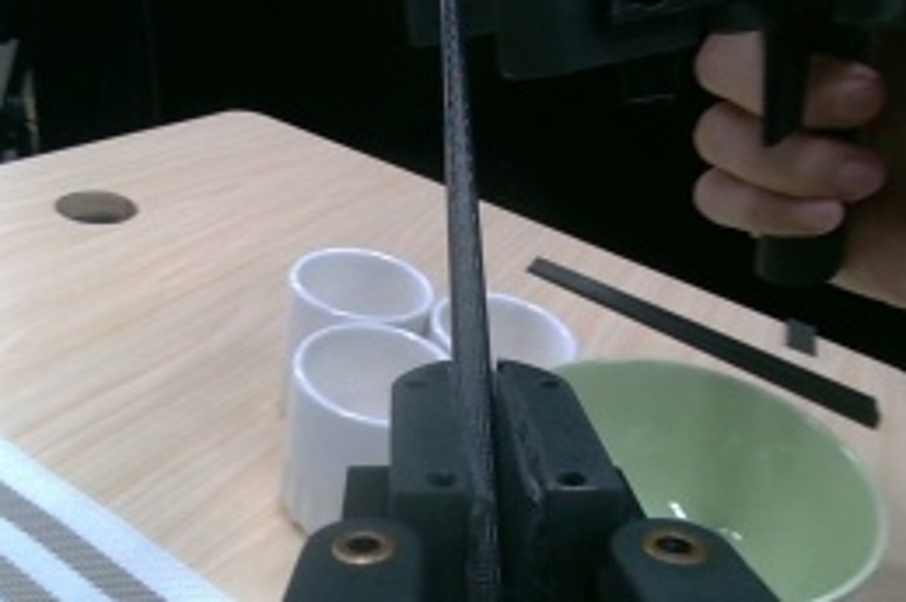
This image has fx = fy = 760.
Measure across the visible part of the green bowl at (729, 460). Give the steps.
Physical span ≈ 11.4 cm
Opposite edges: (585, 361), (872, 567)
Apparent span = √((872 - 585)² + (567 - 361)²) = 353 px
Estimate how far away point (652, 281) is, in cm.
56.6
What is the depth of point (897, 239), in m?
0.235
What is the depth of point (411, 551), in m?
0.070
